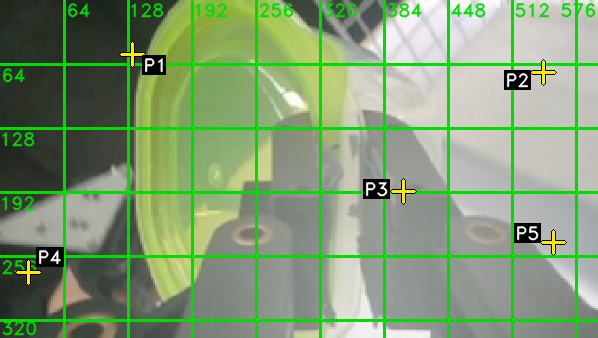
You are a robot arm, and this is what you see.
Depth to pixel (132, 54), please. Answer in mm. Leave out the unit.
1178
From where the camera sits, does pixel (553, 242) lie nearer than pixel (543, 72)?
yes
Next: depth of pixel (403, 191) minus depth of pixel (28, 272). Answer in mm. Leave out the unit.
-1169
